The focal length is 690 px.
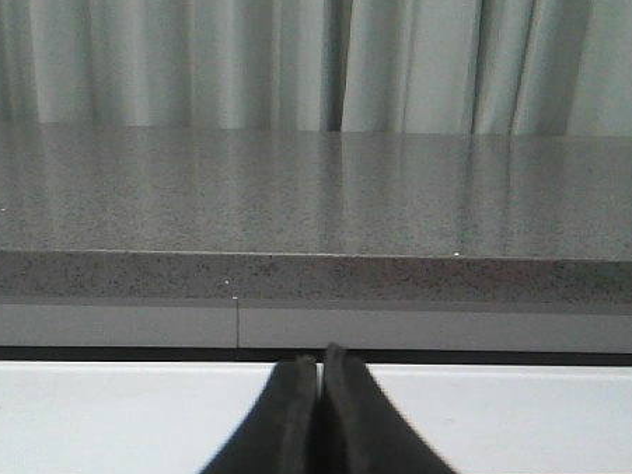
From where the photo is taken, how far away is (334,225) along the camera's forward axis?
2.031 ft

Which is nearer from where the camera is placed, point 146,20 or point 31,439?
point 31,439

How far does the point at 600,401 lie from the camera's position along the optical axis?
52.5 cm

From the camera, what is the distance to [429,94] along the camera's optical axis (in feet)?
3.378

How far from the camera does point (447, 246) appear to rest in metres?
0.570

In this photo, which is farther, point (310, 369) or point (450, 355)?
point (450, 355)

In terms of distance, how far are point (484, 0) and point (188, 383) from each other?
737 mm

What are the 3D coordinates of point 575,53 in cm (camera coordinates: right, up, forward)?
(38.7, 27.3, 103.4)

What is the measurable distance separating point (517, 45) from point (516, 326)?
1.932ft

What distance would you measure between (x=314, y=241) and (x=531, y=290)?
181 mm

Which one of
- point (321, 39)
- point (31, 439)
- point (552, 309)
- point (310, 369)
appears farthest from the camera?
point (321, 39)

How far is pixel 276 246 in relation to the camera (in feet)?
1.845

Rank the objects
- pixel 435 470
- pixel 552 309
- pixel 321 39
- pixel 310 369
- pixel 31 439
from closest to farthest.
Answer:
pixel 435 470 → pixel 310 369 → pixel 31 439 → pixel 552 309 → pixel 321 39

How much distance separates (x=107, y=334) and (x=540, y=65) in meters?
0.754

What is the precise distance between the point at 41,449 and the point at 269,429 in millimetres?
420

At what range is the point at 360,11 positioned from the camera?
0.974 metres

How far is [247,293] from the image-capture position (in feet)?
1.824

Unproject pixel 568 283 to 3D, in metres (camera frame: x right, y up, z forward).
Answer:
(0.204, -0.038, 0.556)

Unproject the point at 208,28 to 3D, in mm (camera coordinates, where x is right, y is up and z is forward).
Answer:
(-160, 308, 1024)

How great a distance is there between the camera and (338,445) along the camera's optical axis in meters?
0.094

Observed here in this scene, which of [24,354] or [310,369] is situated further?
[24,354]

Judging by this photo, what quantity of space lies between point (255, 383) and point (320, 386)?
0.440 meters

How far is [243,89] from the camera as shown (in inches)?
41.00
